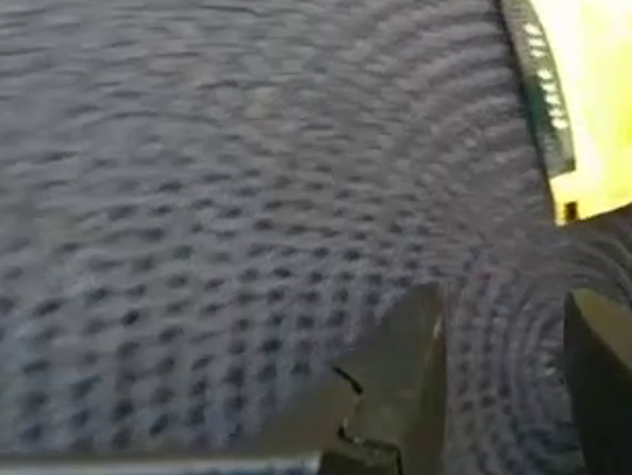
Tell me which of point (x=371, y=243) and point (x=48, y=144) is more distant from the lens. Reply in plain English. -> My answer is point (x=371, y=243).
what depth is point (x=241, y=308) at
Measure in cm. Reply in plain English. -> Roughly 10.5 centimetres.
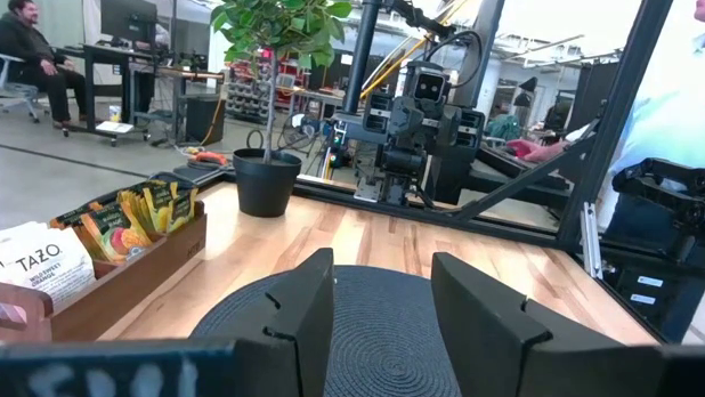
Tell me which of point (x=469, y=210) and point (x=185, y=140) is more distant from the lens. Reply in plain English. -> My answer is point (x=185, y=140).
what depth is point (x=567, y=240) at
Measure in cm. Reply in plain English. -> Roughly 64.1 centimetres.
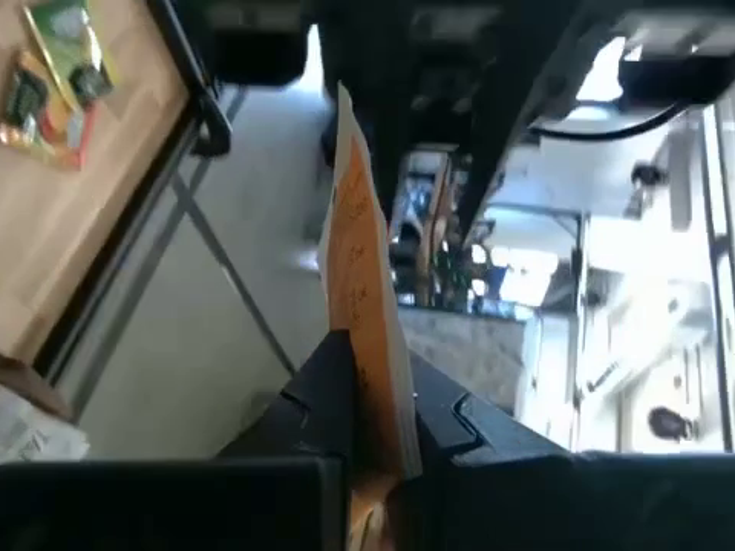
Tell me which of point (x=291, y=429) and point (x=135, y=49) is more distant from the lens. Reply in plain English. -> My answer is point (x=135, y=49).
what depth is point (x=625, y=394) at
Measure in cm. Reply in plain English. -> Roughly 378.4 centimetres.
